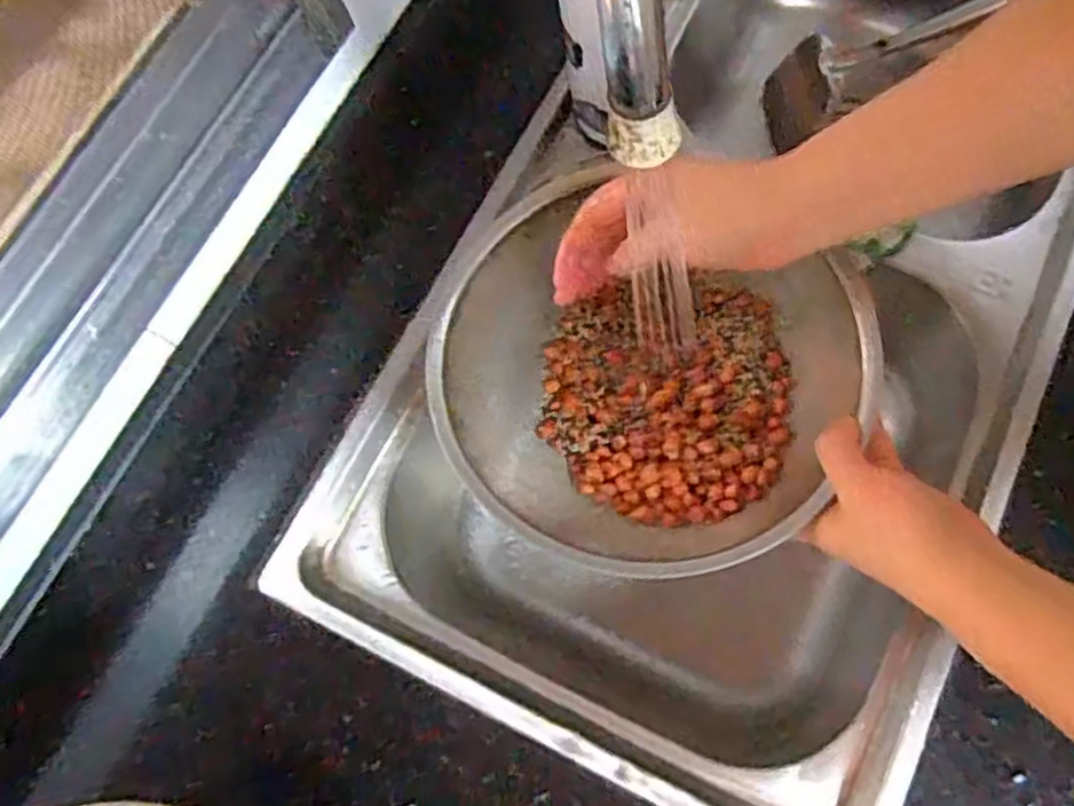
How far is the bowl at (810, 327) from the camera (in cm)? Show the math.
Opposite edges: (464, 275), (869, 431)
Actual size ≈ 24.9 cm
Apparent size = √((869 - 464)² + (431 - 275)²) = 434 px
Focal length ≈ 820 px
Distance = focal length · actual size / apparent size = 820 · 24.9 / 434 = 47.0 cm
